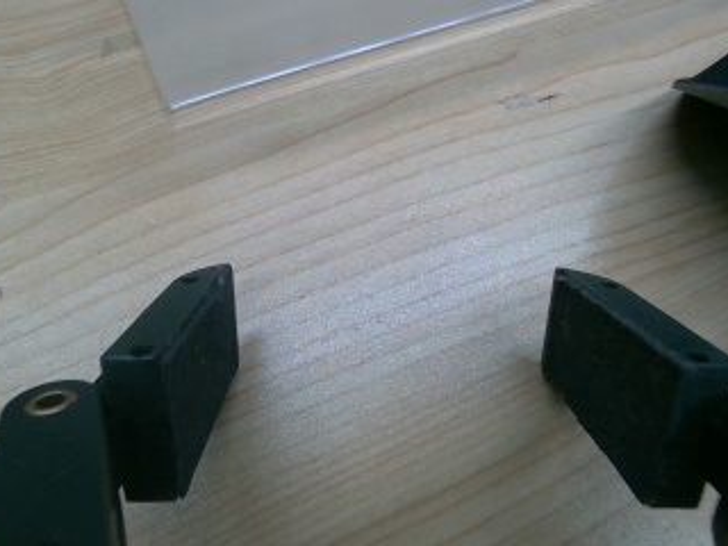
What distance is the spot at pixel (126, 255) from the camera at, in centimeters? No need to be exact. 12 centimeters
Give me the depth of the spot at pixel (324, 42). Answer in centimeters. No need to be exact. 16 centimeters
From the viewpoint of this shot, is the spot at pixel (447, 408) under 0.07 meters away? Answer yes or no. no
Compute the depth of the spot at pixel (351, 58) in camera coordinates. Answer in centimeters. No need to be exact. 15 centimeters
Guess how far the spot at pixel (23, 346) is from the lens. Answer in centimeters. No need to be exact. 10 centimeters
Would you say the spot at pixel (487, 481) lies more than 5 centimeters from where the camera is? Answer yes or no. yes
